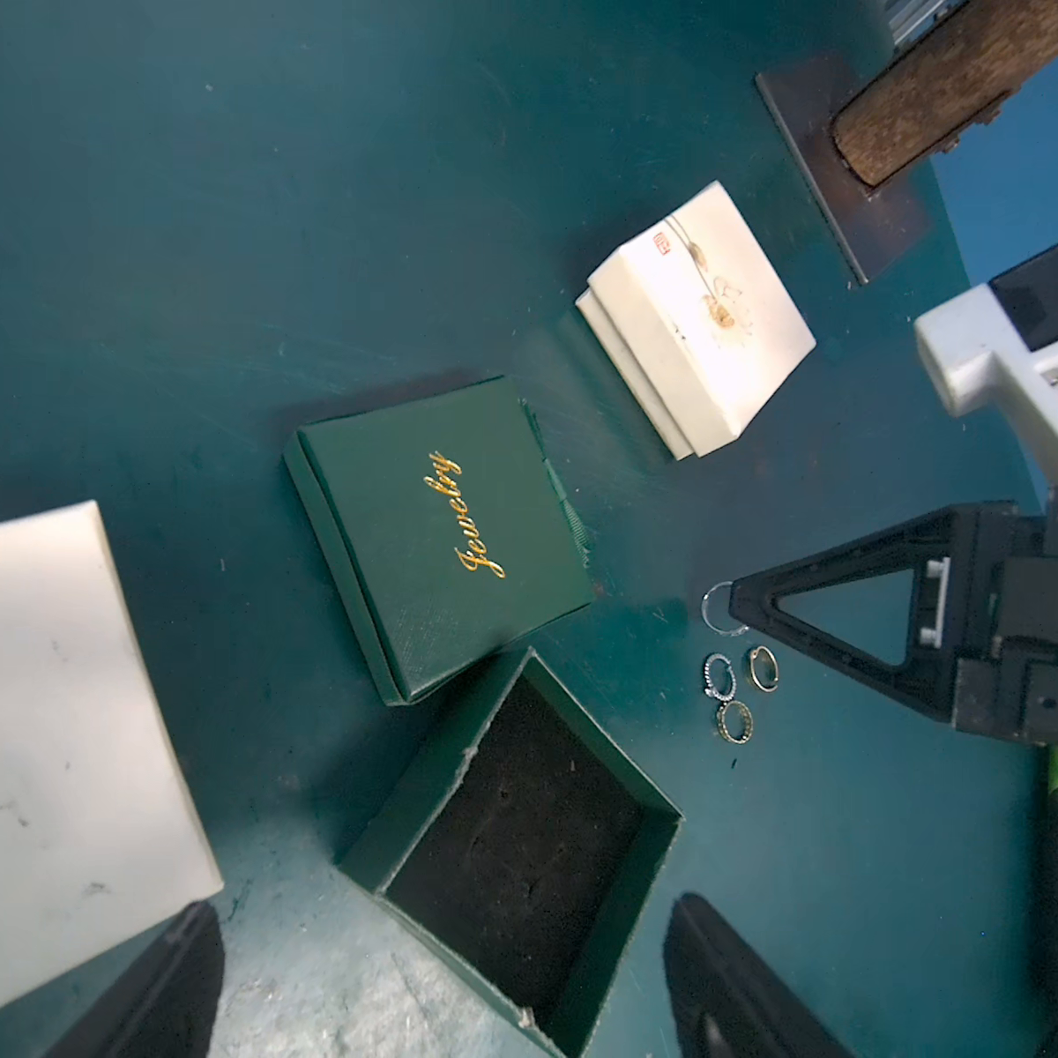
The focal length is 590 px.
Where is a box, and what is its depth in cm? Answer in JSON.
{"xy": [515, 852], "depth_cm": 17.9}
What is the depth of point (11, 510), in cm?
15.4
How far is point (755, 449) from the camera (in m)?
0.301
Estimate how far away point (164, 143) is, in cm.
19.1
